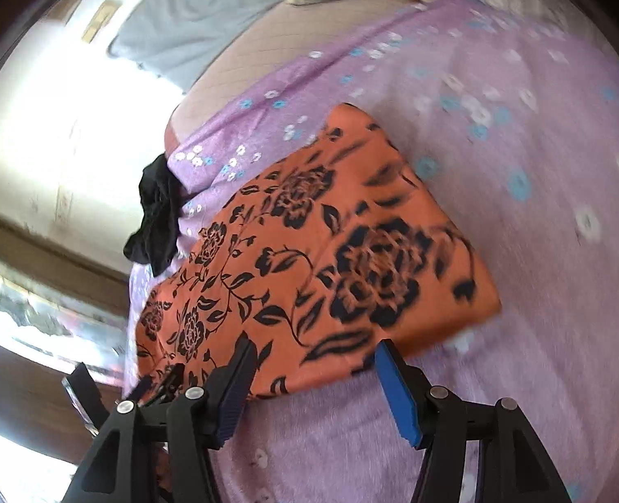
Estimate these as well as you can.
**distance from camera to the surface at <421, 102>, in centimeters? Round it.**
I'd say 21 cm.

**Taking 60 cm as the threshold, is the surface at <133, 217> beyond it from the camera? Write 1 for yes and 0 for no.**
1

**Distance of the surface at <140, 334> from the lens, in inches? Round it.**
Maybe 13 in.

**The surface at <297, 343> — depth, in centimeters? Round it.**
16 cm from the camera.

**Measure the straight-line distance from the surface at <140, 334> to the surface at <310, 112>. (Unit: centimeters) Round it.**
Around 46 cm.

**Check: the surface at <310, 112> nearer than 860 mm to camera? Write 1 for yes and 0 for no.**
1

